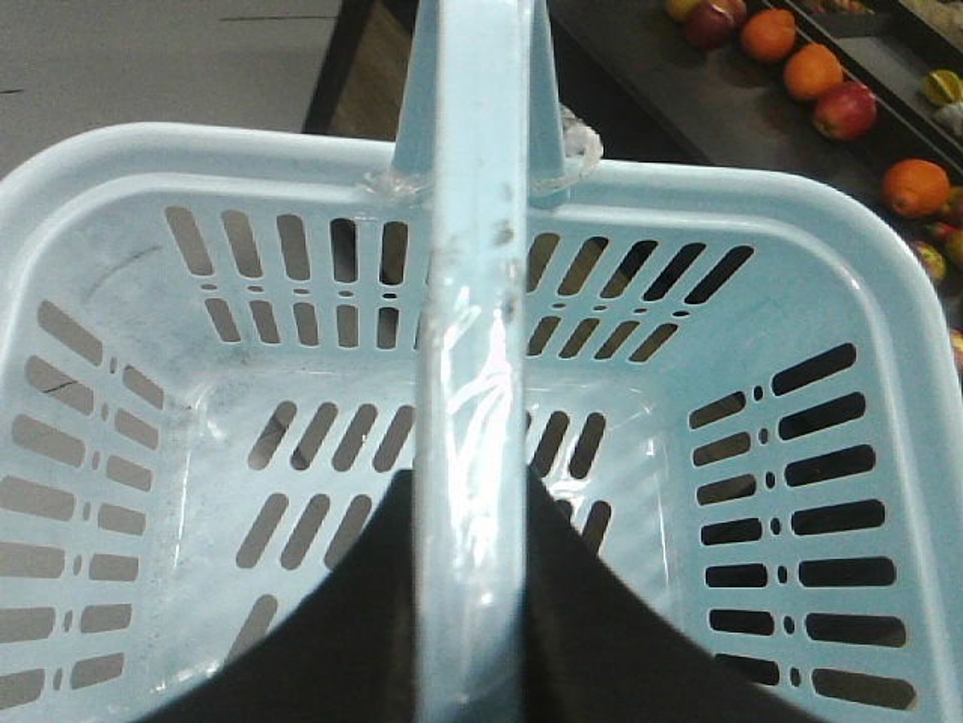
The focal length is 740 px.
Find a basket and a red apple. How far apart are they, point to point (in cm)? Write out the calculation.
Basket: at (744, 428), depth ≈ 28.4 cm
Red apple: at (844, 113), depth ≈ 125.4 cm
Offset in the image plane ≈ 66.9 cm
Depth offset = 125.4 − 28.4 = 97.0 cm
Total distance = √(offset in the image plane² + depth offset²) = √(66.9² + 97.0²) = 117.8 cm
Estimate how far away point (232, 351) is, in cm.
32.0
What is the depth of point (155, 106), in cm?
164.2
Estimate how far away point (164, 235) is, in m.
0.23
